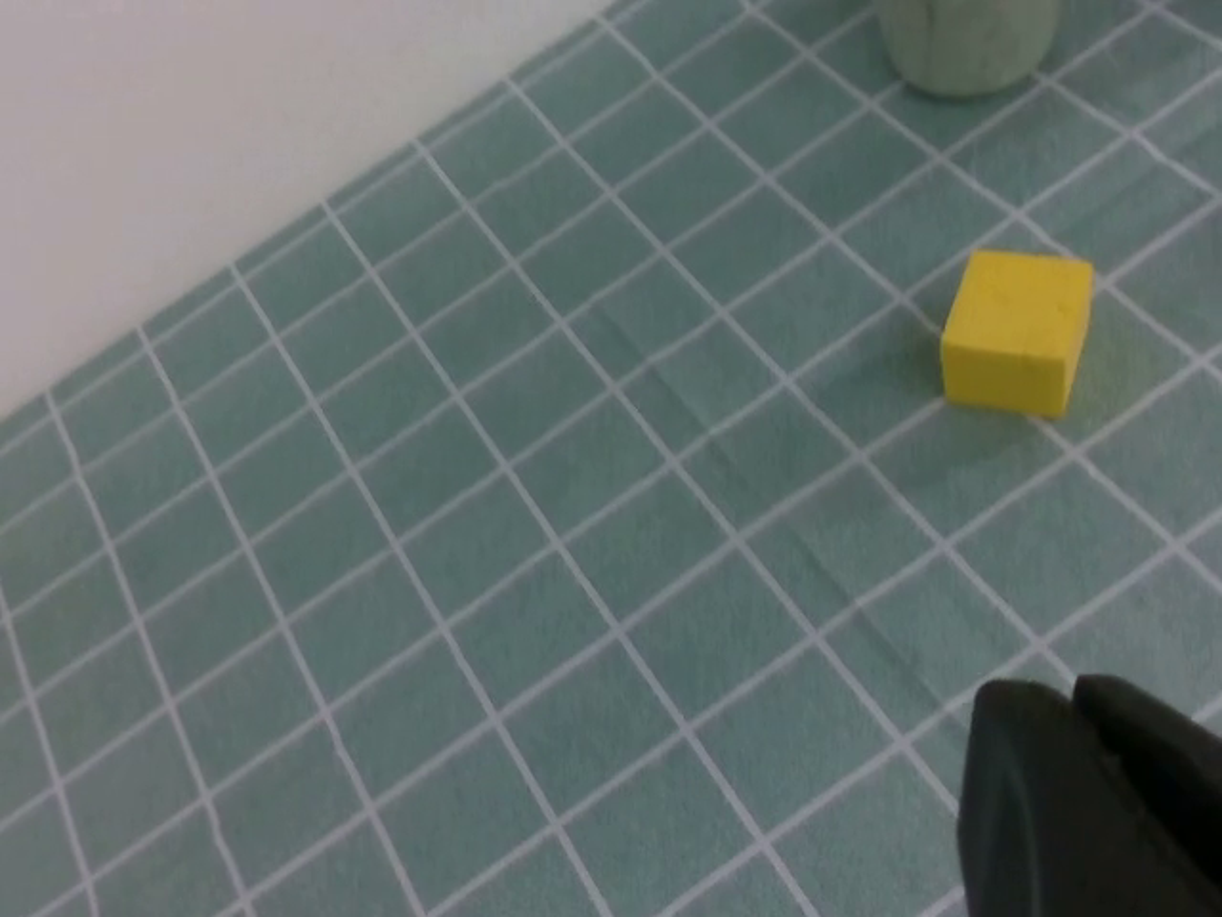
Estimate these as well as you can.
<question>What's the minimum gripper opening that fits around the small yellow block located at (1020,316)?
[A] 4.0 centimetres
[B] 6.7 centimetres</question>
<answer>[A]</answer>
